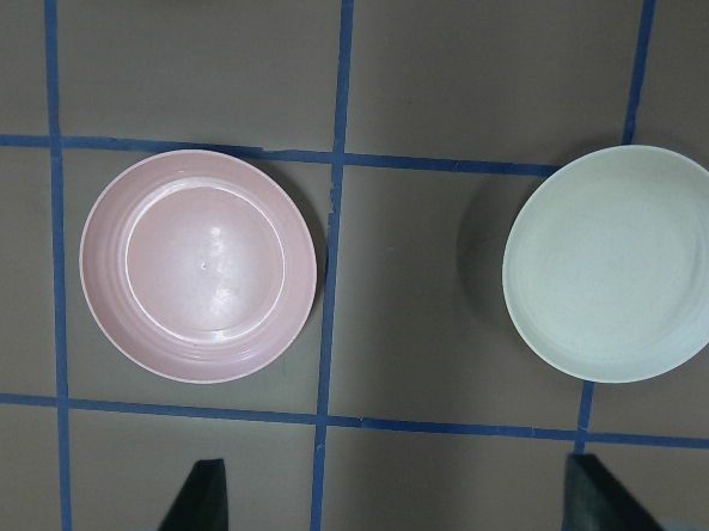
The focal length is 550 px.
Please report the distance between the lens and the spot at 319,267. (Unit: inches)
19.4 inches
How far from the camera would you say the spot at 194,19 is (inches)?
18.0 inches
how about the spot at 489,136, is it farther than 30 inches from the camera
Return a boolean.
False
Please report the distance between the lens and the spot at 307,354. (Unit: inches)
20.0 inches
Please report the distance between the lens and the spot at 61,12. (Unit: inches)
17.9 inches
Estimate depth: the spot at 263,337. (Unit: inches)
19.6 inches
